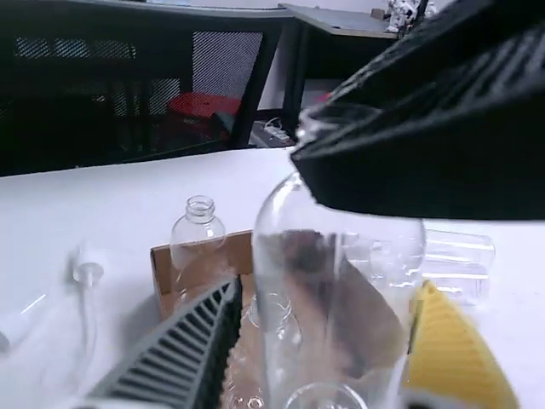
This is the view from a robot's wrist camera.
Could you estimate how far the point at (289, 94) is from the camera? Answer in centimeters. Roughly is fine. 250 cm
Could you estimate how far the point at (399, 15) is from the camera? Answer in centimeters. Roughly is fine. 208 cm
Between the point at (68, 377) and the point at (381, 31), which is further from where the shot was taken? the point at (381, 31)
